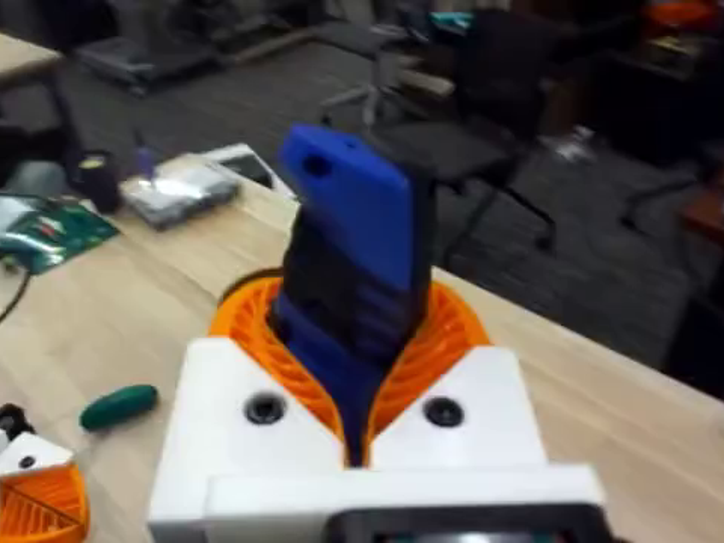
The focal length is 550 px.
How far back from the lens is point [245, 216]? 101cm.
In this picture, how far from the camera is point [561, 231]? 243cm.
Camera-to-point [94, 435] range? 64cm.
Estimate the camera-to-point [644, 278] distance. 217cm.
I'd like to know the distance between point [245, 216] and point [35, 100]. 339cm.
